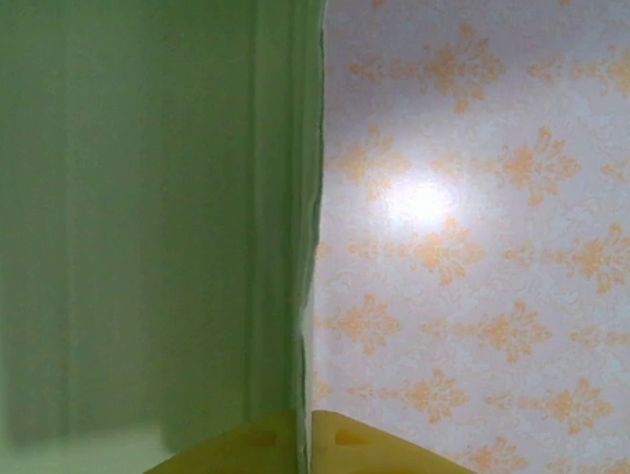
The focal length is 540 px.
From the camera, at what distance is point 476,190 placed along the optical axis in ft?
1.355

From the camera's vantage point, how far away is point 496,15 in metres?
0.365

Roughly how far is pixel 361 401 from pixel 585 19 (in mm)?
360

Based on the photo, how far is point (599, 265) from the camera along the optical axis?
423 mm

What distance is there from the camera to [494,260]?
0.433 meters

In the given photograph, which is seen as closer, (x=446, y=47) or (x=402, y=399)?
(x=446, y=47)

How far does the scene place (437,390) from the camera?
488 millimetres

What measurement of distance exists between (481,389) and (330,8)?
34.4cm

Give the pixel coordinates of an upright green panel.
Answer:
(69, 184)

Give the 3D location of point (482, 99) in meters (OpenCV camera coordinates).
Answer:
(0.120, -0.099, 0.387)

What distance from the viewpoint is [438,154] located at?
406mm

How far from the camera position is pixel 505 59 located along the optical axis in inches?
14.75

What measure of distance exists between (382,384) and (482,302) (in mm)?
120

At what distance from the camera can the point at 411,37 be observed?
37.7 cm

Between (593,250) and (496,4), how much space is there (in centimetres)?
20.1

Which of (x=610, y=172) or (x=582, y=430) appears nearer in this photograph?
(x=610, y=172)

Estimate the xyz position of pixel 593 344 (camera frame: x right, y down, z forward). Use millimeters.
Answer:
(233, 90, 450)

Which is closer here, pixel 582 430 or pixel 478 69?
pixel 478 69
